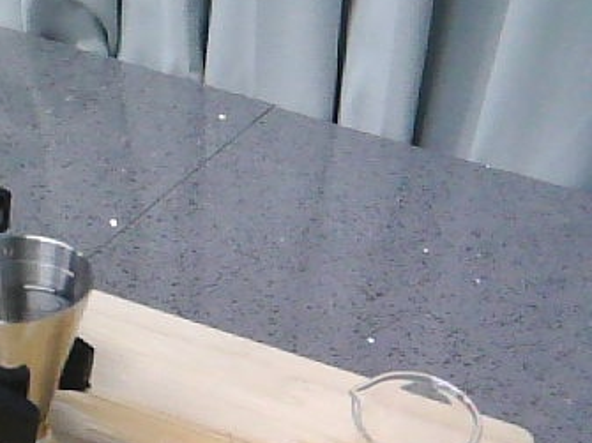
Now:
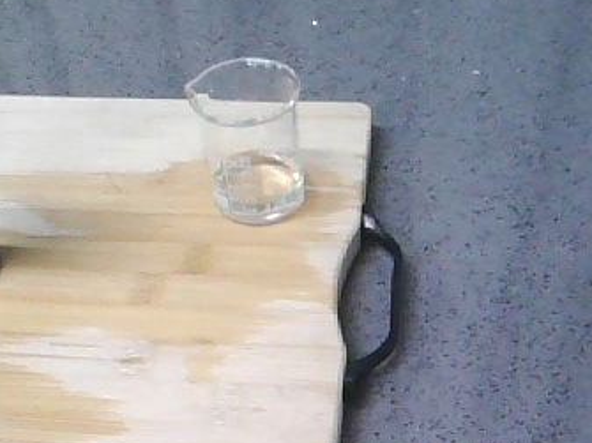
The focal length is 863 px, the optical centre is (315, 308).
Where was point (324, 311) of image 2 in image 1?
out of view
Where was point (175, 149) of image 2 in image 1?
[309, 426]
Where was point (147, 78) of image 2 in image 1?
[293, 320]
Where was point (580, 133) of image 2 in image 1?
out of view
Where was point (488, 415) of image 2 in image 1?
out of view
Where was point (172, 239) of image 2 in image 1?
out of view
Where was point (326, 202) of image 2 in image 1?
out of view
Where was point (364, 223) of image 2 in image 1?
out of view
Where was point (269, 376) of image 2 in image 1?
out of view
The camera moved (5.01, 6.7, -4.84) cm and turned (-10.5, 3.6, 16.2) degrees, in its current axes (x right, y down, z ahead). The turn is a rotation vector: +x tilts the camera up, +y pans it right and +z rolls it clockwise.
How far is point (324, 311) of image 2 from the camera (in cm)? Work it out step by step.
Same point in image 1: out of view, so can't triangulate
Depth ≈ 36.3 cm
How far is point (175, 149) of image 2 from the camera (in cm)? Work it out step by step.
Same point in image 1: (309, 426)
Lens distortion: small
With the camera's turn undone = (309, 426) rotated by (10.5, -3.6, -16.2) degrees = (266, 274)
Parallax in y = 274 − 149 = 125 px
Pixels from centre = 274 − 308 = -34 px
Depth = (focal length × move down − pixels from centre × move ahead) ÷ parallax = (863 × 6.7 − (-34) × (-4.84)) ÷ 125 = (5782.1 − 164.56) ÷ 125 = 5617.54 ÷ 125 = 44.9 cm
